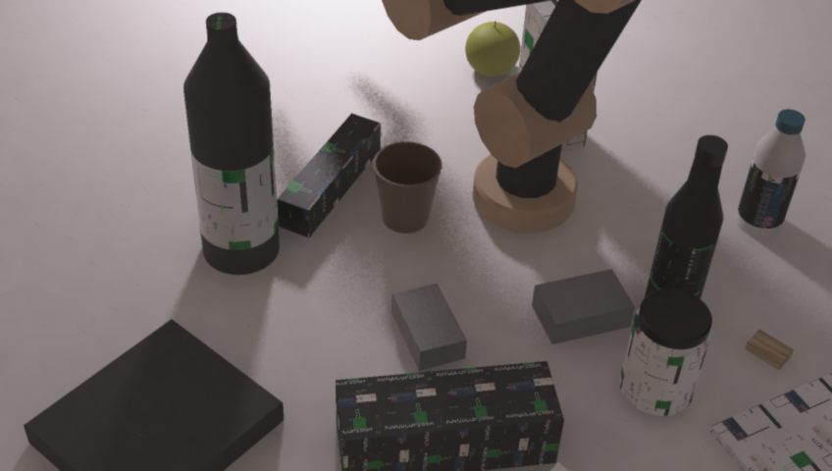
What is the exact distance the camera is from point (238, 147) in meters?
1.249

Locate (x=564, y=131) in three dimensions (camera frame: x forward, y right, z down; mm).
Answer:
(1364, 166, -116)

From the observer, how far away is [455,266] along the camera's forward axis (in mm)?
1398

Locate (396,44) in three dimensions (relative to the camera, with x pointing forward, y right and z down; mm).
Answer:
(1708, -27, -267)

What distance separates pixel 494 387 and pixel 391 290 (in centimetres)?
22.7

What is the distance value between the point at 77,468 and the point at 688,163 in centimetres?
83.3

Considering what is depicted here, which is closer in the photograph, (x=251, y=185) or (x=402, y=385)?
(x=402, y=385)

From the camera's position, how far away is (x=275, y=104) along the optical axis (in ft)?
5.253

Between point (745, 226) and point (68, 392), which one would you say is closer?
point (68, 392)

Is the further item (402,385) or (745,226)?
(745,226)

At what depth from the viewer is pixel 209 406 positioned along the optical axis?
47.39 inches

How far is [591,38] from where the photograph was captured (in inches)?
48.14

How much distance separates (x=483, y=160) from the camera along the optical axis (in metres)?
1.481

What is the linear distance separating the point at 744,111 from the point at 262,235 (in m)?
0.688

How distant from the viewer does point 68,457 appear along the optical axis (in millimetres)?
1154

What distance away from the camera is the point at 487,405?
1.166 m

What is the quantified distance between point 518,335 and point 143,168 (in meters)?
0.516
